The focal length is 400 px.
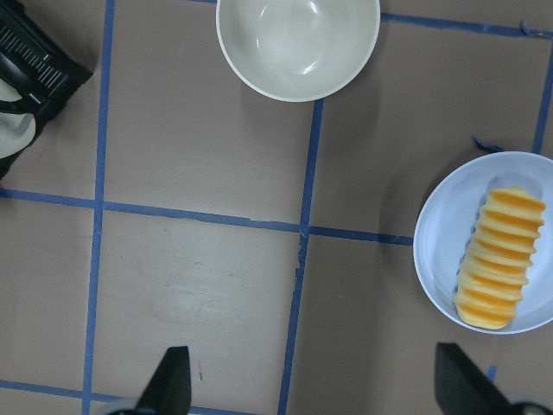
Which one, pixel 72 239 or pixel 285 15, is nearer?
pixel 285 15

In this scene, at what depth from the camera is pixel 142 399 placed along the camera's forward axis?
0.113m

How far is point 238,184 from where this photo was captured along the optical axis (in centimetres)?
45.8

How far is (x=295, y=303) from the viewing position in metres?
0.472

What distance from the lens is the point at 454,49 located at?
0.432m

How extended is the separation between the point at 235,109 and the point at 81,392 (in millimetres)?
393

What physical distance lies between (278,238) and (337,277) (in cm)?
8.3

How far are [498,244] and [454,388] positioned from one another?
331mm

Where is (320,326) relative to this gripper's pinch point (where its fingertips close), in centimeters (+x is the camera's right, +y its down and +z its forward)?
(3.6, 8.1, 31.4)

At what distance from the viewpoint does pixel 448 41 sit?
0.432 metres

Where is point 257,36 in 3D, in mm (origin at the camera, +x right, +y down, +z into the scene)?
(-22, -183, 426)

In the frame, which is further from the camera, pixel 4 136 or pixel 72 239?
pixel 72 239

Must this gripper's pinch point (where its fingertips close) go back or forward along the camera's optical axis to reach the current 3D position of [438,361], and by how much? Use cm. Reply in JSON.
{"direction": "back", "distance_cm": 1.8}

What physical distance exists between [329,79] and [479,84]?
171mm

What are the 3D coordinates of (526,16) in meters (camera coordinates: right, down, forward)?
(0.265, -0.206, 0.426)

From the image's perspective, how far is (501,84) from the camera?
435 mm

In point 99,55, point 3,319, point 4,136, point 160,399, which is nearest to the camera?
point 160,399

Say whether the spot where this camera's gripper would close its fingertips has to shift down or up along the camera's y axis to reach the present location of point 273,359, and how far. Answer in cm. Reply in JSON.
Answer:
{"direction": "down", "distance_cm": 12.3}

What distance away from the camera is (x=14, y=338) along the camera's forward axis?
48.9 centimetres

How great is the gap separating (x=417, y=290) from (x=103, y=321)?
1.233ft

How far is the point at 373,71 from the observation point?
43.8 cm

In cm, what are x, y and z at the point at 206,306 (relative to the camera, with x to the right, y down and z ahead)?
(-8.6, 11.6, 47.6)

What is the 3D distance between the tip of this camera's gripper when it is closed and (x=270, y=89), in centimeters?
29.1

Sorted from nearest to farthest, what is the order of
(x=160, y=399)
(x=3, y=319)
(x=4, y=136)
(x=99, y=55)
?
(x=160, y=399)
(x=4, y=136)
(x=99, y=55)
(x=3, y=319)

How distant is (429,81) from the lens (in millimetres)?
437

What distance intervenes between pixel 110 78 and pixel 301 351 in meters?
0.385
